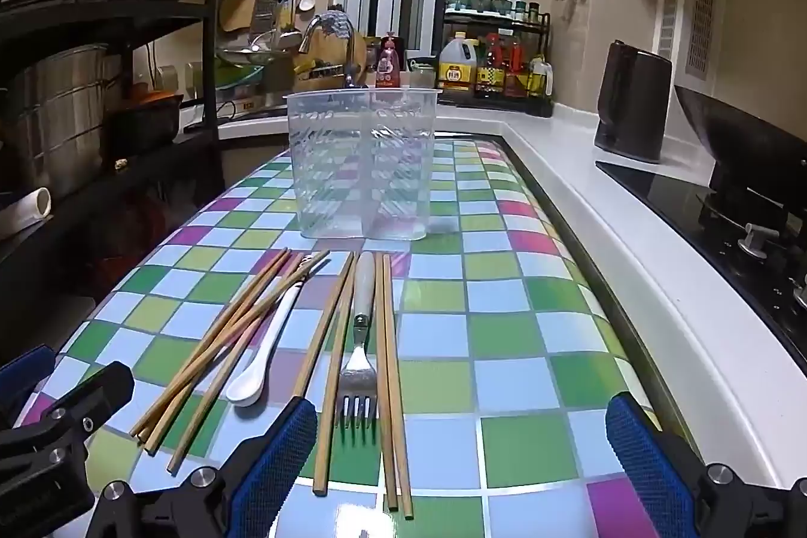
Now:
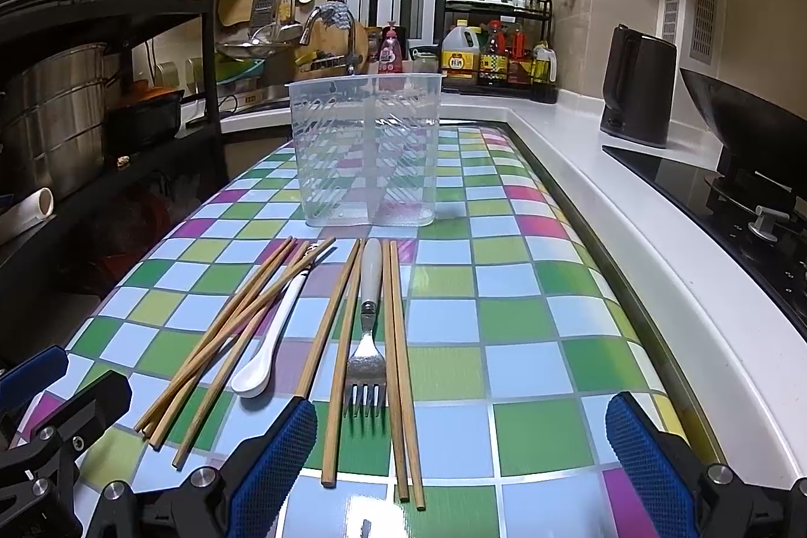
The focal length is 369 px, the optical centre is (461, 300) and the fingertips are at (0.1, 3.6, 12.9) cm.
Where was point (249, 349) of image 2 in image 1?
[243, 359]
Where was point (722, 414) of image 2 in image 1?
[706, 430]
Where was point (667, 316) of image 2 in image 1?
[654, 333]
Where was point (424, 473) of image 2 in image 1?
[413, 483]
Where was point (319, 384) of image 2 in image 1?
[312, 395]
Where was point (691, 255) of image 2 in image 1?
[680, 273]
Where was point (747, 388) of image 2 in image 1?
[730, 405]
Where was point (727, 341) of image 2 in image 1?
[712, 358]
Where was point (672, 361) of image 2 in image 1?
[658, 377]
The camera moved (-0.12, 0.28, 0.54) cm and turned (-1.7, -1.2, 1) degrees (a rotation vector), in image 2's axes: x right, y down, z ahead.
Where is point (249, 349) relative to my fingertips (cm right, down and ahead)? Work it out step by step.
Match in image 1: (243, 359)
Lens distortion: too large to triangulate
Depth by eye ≈ 21.9 cm
Right of the camera ≈ -14.4 cm
Down from the camera ≈ 3.4 cm
From the fingertips = (right, down, depth) - fingertips = (-14.4, 3.4, 21.9) - (0.1, 3.6, 12.9) = (-14.5, -0.2, 9.0) cm
If I closed now, would that point be between the fingertips? no
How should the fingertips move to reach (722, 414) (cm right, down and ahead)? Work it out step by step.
Match in image 1: (706, 430)
Lens distortion: too large to triangulate
Depth by eye ≈ 15.5 cm
Right of the camera ≈ 14.2 cm
Down from the camera ≈ 6.2 cm
From the fingertips = (right, down, depth) - fingertips = (14.2, 6.2, 15.5) - (0.1, 3.6, 12.9) = (14.1, 2.6, 2.6) cm
If I closed now, would that point be between the fingertips? no
